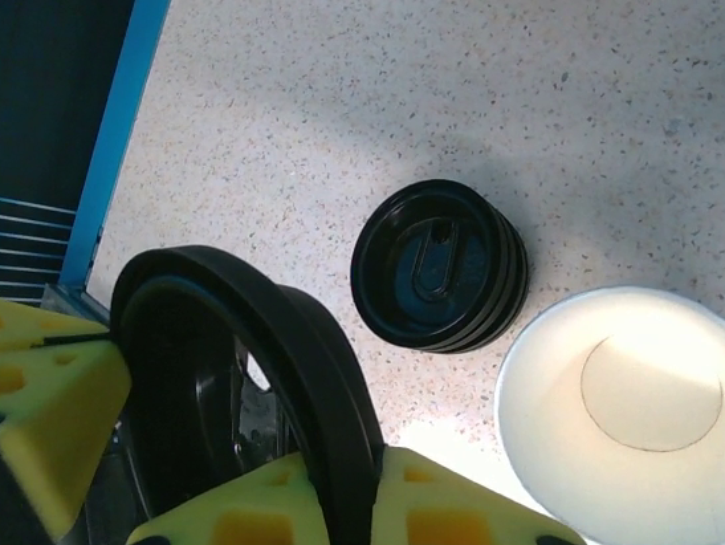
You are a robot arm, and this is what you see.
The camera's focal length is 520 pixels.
What's the camera depth reading for the point at (129,255)? A rough figure will do. Answer: 503 millimetres
Tell me the distance from the viewpoint to the point at (186,261). A rough figure will do. Answer: 89 millimetres
How far is the point at (723,108) from me, looking through this camera? A rough figure will do. Answer: 258 millimetres
the depth at the point at (13,381)? A rough figure will do. Answer: 103 millimetres
